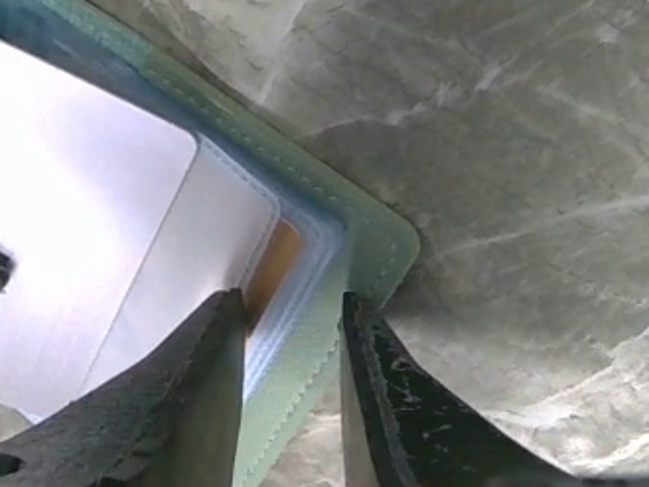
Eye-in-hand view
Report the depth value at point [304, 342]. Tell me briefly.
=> Point [304, 342] lies at roughly 16.4 cm from the camera.
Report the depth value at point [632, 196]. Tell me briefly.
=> Point [632, 196] lies at roughly 12.5 cm from the camera.
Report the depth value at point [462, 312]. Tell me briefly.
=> Point [462, 312] lies at roughly 14.7 cm from the camera.
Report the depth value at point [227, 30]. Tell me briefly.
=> Point [227, 30] lies at roughly 14.1 cm from the camera.
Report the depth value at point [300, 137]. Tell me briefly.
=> Point [300, 137] lies at roughly 14.4 cm from the camera.
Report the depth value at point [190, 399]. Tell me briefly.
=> Point [190, 399] lies at roughly 9.6 cm from the camera.
